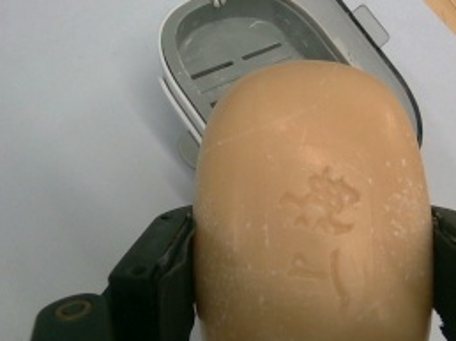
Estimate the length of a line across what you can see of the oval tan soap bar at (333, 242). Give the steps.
True size ≈ 4.9 cm
Opposite edges: (195, 242), (430, 242)
Size in pixels = 430 - 195 = 235 px
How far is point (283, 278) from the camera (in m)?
0.071
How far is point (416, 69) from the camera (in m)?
0.237
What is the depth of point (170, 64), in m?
0.166
